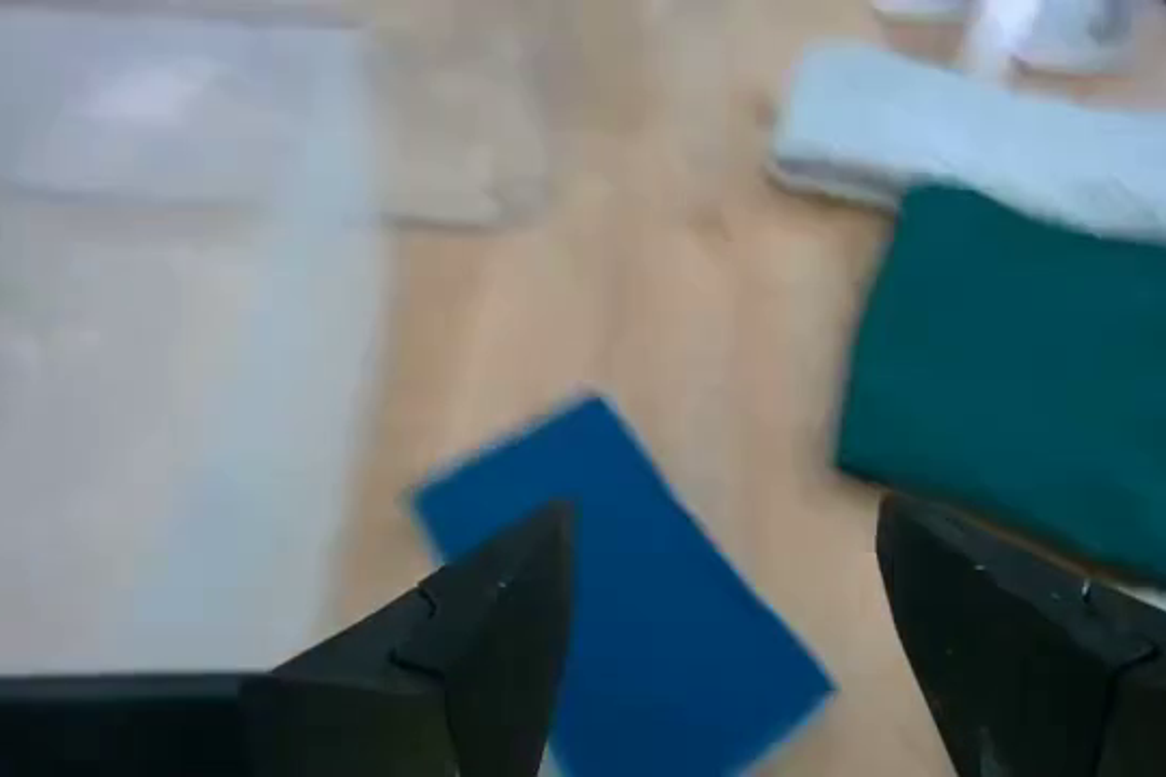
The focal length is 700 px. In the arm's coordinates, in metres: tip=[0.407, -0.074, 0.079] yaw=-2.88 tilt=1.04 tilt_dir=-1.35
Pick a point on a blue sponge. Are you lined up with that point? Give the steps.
Blue sponge: at (618, 583)
Going straight down, the gripper lands at: (671, 691)
Offset right in the image ~ -0.015 m
Offset up in the image ~ 0.027 m
Image right, in the arm's axes = (cos(yaw), sin(yaw)) = (cos(-2.88), sin(-2.88)) = (-0.966, -0.259)
Image up, in the arm's axes = (-sin(yaw), cos(yaw)) = (0.259, -0.966)
Move = offset right * image right + offset up * image up = -0.015 * (-0.966, -0.259) + 0.027 * (0.259, -0.966) = (0.021, -0.022) m
New position = tip + move = (0.407, -0.074) + (0.021, -0.022) = (0.428, -0.096) m
Length of the move = sqrt(0.021**2 + (-0.022)**2) = 0.030 m
Lined up (within 0.02 m)? 0.030 >= 0.02, so no
